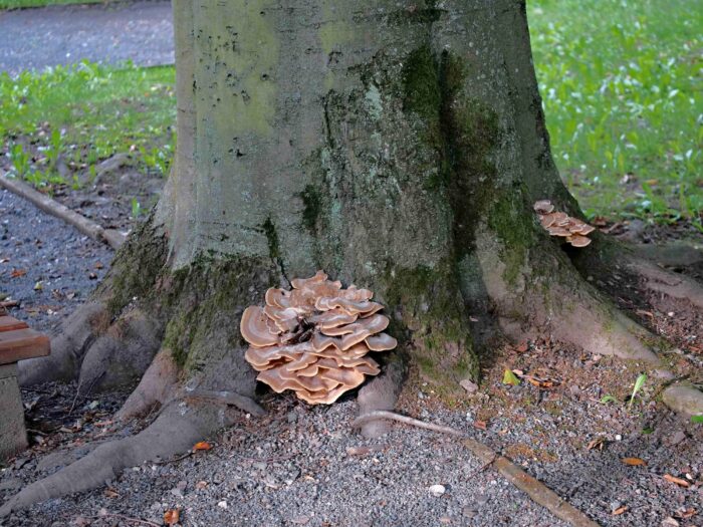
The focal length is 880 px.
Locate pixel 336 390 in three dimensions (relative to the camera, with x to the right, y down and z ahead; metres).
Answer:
(-0.06, 0.51, 3.55)

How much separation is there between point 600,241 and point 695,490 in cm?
186

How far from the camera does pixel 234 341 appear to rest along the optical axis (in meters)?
3.80

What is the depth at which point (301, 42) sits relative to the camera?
360 centimetres

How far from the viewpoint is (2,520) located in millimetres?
3168

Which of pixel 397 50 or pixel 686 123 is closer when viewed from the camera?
pixel 397 50

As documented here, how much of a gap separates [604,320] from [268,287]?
4.97 ft

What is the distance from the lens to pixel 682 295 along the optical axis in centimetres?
455

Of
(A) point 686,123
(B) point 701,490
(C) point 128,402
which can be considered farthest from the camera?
(A) point 686,123

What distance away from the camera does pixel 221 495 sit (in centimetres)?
324

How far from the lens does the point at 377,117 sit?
368cm

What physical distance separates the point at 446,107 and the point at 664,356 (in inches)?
58.2

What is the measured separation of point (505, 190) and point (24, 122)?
7.20 meters

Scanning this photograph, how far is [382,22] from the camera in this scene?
3.61m

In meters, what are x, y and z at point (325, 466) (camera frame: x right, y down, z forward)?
(-0.10, 0.77, 3.37)

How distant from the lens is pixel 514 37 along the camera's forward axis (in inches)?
162

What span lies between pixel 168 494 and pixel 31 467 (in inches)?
26.8

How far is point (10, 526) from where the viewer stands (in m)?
3.13

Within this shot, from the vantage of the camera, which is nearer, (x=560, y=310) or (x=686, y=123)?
(x=560, y=310)

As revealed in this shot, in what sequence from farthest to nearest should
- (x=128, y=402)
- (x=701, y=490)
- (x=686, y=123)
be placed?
(x=686, y=123)
(x=128, y=402)
(x=701, y=490)

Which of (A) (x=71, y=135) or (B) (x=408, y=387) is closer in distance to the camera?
(B) (x=408, y=387)

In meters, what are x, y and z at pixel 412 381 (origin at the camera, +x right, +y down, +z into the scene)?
(0.25, 0.50, 3.70)

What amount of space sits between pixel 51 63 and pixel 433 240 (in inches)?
436
